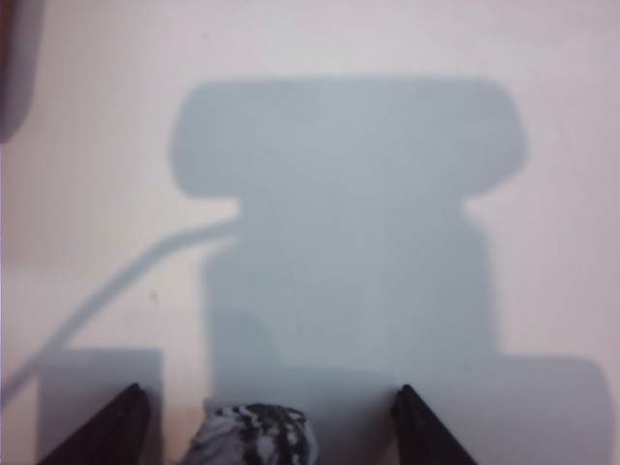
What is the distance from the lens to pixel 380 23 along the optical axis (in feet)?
0.343

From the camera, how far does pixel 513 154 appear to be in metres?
0.105

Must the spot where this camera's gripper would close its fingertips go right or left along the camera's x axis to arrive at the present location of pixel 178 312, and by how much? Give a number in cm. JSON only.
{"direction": "left", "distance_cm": 2.4}

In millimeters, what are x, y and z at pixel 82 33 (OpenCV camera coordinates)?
(-56, -47, 106)

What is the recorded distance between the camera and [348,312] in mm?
107

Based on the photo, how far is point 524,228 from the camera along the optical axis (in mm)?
105

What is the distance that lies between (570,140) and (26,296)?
0.136 meters

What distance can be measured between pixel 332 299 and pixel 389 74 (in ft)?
0.182

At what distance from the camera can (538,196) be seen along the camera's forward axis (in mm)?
105

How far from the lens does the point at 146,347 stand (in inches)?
4.23

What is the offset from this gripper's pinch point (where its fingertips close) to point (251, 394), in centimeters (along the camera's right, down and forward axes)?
(-0.7, 0.3, 1.2)

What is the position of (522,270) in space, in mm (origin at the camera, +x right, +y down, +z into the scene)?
(49, 9, 106)

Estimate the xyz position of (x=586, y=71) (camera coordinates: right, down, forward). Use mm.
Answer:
(64, -38, 104)

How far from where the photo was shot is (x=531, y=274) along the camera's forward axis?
0.106 meters

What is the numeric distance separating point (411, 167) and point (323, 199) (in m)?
0.022

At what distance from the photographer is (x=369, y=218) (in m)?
0.106

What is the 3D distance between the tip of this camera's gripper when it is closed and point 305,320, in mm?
20

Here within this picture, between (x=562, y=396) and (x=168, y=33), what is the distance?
12.8cm

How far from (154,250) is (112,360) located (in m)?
0.029

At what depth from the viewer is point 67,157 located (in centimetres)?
10.6

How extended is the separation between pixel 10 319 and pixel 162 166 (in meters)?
0.053
